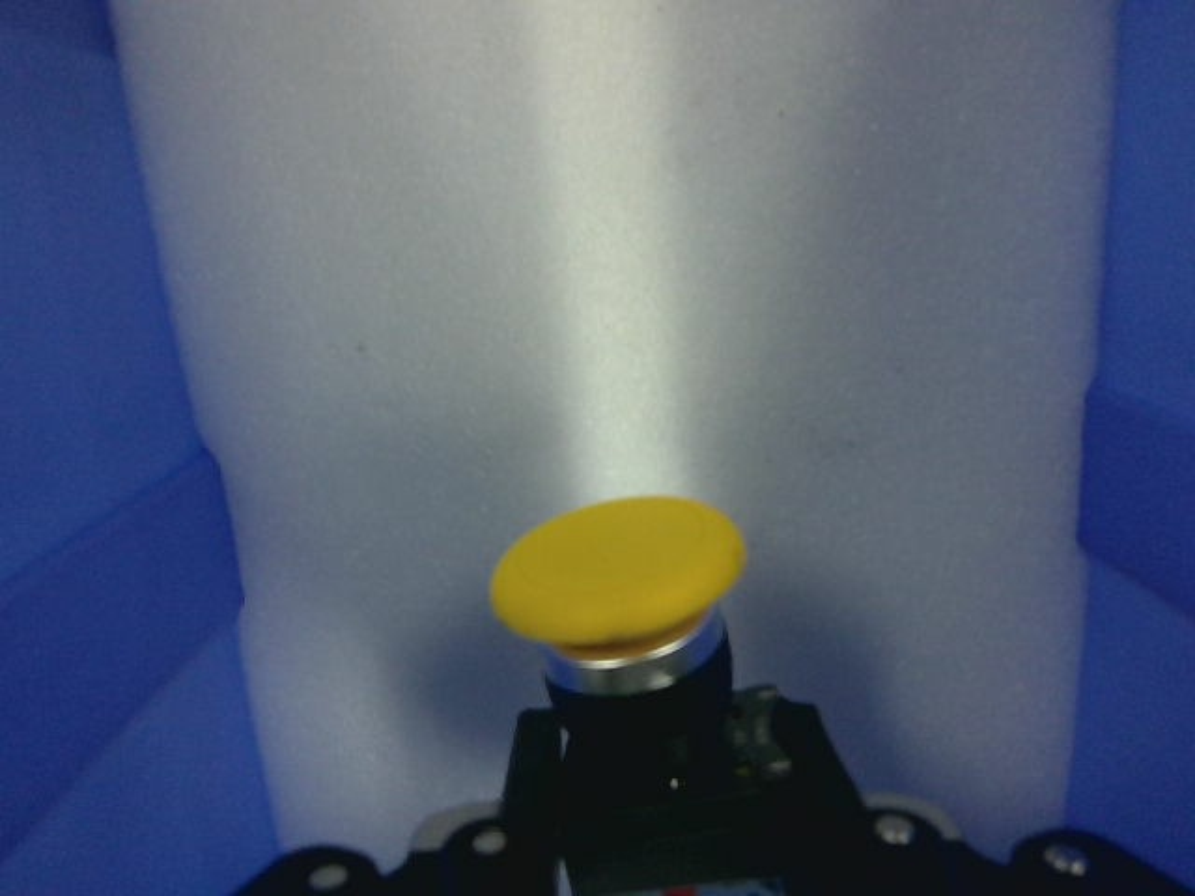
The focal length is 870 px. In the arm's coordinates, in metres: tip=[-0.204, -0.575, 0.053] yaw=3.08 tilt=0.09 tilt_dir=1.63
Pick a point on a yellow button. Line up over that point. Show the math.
Yellow button: pixel (611, 574)
Going straight down, the gripper lands at: (665, 760)
Gap right in the image ~ -0.010 m
Gap up in the image ~ 0.041 m
Image right, in the arm's axes = (cos(yaw), sin(yaw)) = (cos(3.08), sin(3.08)) = (-0.998, 0.062)
Image up, in the arm's axes = (-sin(yaw), cos(yaw)) = (-0.062, -0.998)
Move = gap right * image right + gap up * image up = -0.010 * (-0.998, 0.062) + 0.041 * (-0.062, -0.998) = (0.007, -0.042) m
Goal = tip + move = (-0.204, -0.575) + (0.007, -0.042) = (-0.197, -0.617) m
Length of the move = sqrt(0.007**2 + (-0.042)**2) = 0.043 m
Lined up before moving (within 0.02 m)? 0.043 >= 0.02, so no
